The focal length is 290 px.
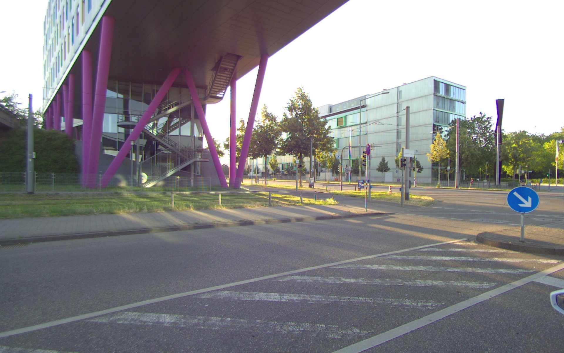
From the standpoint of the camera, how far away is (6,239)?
6771 millimetres

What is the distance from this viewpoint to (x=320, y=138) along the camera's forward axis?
38.1m

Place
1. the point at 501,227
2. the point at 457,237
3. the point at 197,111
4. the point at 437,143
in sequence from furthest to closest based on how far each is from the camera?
the point at 437,143 > the point at 197,111 > the point at 501,227 > the point at 457,237

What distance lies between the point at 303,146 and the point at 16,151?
99.2ft

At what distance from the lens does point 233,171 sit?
108 feet

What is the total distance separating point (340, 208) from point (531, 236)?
7.90 metres

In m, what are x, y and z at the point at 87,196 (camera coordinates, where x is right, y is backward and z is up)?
(-12.71, -18.74, -1.07)

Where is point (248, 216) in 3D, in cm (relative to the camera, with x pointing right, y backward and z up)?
(-133, -1075, -136)

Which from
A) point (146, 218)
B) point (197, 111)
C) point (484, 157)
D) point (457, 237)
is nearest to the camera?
point (457, 237)

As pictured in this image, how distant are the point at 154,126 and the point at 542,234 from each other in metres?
35.5

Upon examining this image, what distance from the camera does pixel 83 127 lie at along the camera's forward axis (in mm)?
25550

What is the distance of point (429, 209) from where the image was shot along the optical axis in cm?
1512

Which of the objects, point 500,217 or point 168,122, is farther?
point 168,122

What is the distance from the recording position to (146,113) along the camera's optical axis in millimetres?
28092

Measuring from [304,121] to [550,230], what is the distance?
109 feet

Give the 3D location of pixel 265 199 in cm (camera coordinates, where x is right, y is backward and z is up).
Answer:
(-115, -1823, -128)

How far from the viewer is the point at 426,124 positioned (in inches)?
2935

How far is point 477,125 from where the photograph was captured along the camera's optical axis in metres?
67.9

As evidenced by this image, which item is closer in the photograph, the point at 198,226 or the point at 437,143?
the point at 198,226

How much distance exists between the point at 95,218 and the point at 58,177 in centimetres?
2375

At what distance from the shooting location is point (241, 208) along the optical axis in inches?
504

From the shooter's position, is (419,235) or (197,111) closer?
(419,235)

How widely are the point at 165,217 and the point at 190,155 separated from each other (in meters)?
23.8
